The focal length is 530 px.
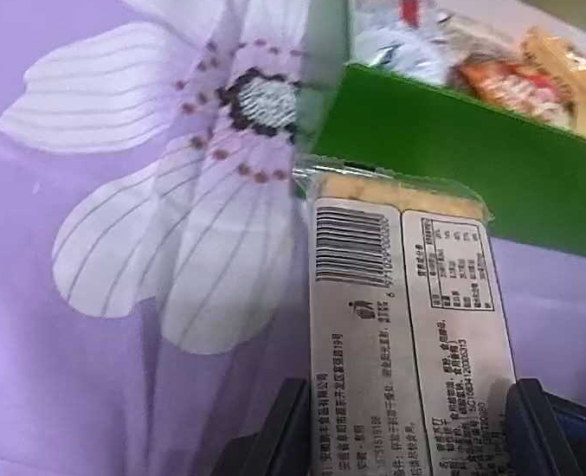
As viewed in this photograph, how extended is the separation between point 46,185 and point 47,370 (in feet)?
0.236

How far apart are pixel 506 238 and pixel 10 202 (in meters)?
0.215

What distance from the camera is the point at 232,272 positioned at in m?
0.190

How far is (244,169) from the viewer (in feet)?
0.726

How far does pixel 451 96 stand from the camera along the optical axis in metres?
0.171

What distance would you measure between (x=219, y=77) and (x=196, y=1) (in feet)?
0.203

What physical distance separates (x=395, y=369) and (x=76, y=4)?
0.791ft

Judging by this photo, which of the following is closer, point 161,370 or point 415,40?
point 161,370

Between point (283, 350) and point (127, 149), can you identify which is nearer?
point (283, 350)

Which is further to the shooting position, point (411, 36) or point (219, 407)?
point (411, 36)

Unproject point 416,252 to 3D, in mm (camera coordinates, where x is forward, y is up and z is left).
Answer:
(140, -4, -33)

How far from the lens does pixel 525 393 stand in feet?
0.334

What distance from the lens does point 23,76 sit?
0.695ft

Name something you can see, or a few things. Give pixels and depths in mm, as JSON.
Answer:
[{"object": "cracker packet", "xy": [411, 356], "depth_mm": 121}]

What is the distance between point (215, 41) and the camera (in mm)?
254

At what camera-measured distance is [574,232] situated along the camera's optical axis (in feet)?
0.756

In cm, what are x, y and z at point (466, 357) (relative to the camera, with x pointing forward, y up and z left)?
(12.5, -3.0, -4.2)

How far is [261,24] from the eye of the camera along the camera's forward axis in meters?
0.282
